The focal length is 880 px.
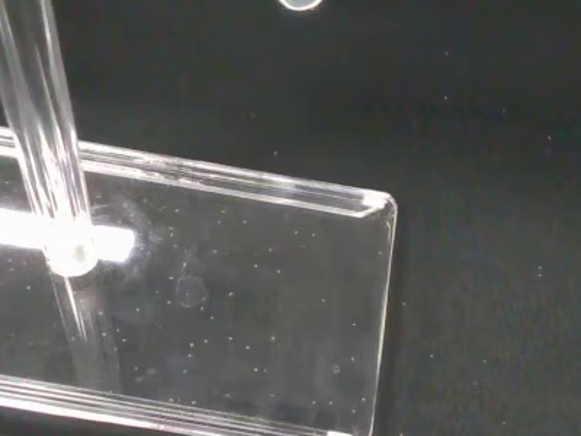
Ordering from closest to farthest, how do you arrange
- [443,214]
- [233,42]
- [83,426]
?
[83,426]
[443,214]
[233,42]

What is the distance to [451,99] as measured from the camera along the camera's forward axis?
1.136ft

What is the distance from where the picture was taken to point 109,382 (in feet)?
0.85

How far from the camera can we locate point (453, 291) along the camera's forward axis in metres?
0.29

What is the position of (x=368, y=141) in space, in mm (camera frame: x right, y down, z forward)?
(29, -28, 329)

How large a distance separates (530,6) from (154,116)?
172 millimetres

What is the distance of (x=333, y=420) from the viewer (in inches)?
10.10

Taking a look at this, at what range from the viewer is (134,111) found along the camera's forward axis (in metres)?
0.33

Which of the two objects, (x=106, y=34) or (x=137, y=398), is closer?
(x=137, y=398)

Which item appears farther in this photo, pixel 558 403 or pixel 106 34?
pixel 106 34

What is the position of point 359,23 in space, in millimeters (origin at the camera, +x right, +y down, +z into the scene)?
(28, -80, 370)

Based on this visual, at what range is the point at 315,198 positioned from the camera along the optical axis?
30.9 centimetres

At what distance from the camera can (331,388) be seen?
26.3 cm

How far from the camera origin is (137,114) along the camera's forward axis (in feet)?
1.08

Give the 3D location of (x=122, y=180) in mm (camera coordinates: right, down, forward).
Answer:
(-57, -13, 307)

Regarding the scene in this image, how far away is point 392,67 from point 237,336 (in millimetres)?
140

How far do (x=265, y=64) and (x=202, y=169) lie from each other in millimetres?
60

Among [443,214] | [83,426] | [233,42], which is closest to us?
[83,426]

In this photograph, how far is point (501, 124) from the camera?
34.0 cm

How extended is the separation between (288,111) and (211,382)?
4.65 inches

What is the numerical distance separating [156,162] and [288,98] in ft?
0.19

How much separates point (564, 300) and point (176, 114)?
0.15 metres
